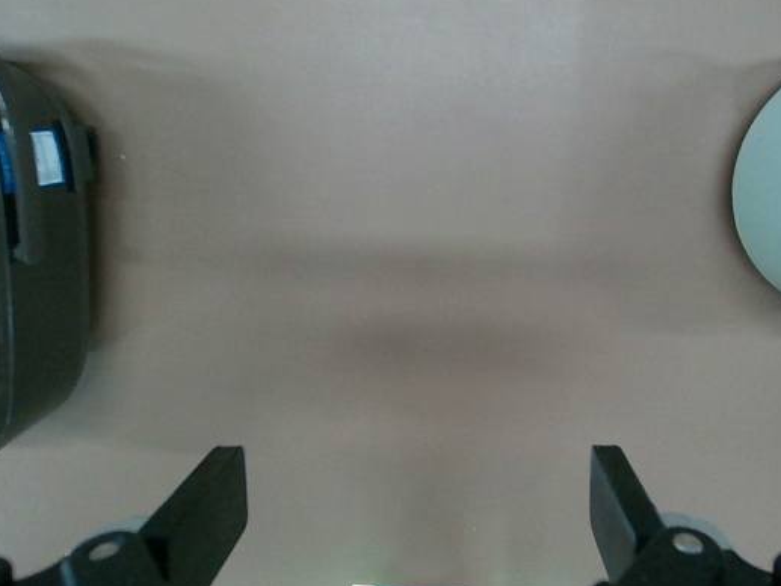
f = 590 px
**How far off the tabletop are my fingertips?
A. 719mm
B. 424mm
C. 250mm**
B. 424mm

